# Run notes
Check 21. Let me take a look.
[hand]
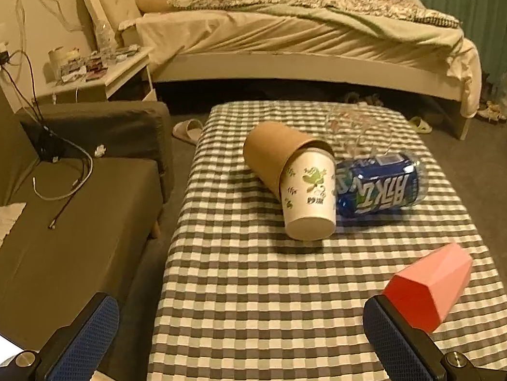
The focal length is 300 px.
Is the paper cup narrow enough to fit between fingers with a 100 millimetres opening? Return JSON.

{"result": true}

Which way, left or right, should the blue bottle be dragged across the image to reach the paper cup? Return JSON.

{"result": "left"}

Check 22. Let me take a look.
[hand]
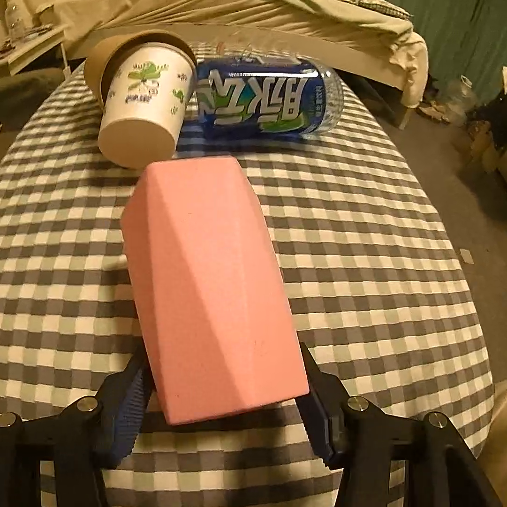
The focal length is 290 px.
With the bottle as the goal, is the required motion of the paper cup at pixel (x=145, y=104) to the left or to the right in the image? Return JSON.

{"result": "right"}

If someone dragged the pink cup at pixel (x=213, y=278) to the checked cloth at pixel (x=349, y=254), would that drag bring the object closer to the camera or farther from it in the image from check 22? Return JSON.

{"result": "farther"}

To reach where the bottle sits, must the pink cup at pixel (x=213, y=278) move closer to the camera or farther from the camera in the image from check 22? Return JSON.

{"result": "farther"}

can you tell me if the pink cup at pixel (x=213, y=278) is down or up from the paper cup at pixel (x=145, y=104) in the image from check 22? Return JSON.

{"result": "down"}

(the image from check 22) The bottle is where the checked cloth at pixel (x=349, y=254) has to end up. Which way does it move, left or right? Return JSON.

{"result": "left"}

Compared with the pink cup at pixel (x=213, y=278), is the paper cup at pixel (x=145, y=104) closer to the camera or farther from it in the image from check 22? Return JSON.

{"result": "farther"}

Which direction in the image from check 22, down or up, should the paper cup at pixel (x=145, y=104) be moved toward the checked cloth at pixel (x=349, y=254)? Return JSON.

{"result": "down"}

